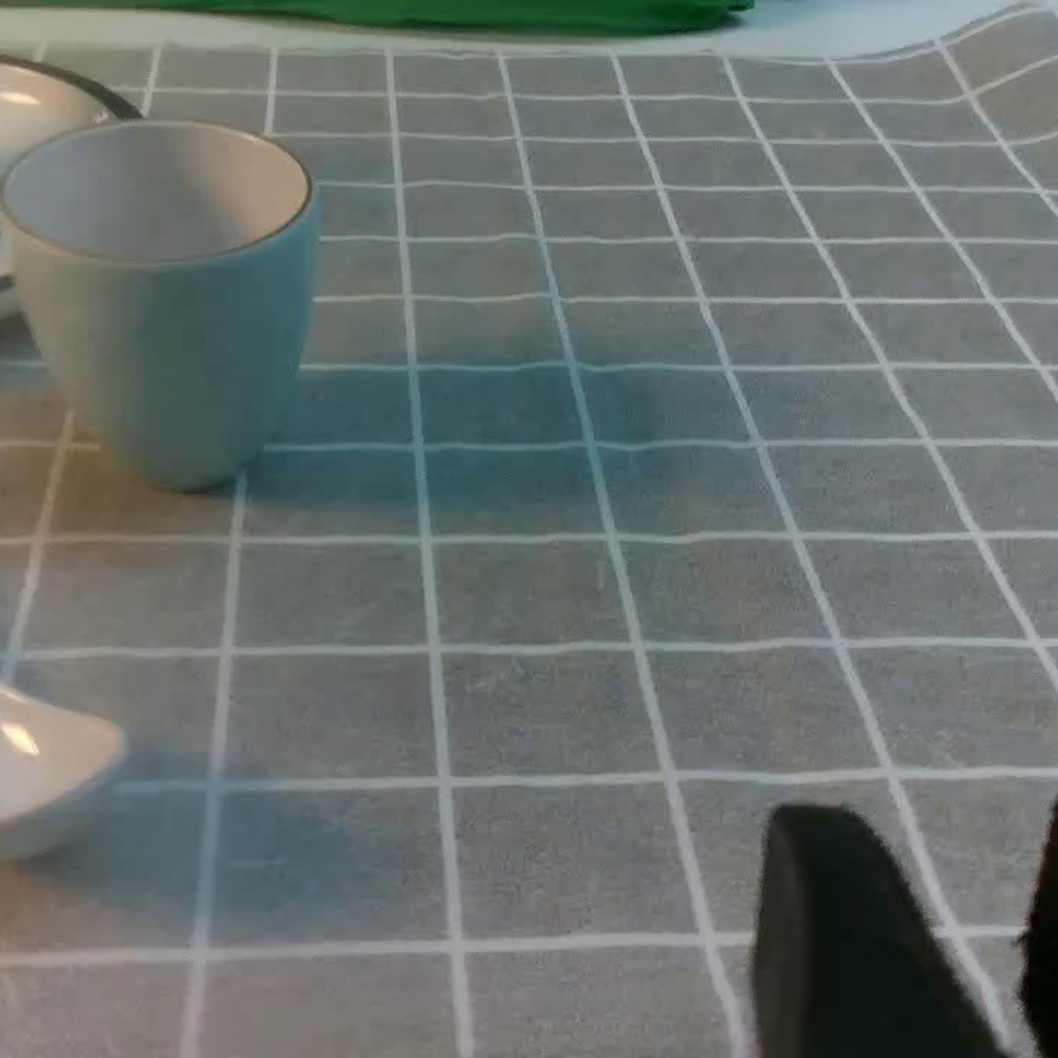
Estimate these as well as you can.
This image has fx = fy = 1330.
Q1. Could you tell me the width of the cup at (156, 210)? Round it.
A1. roughly 0.07m

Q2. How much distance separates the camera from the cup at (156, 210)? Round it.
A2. roughly 0.34m

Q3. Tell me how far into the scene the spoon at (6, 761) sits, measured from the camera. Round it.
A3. roughly 0.27m

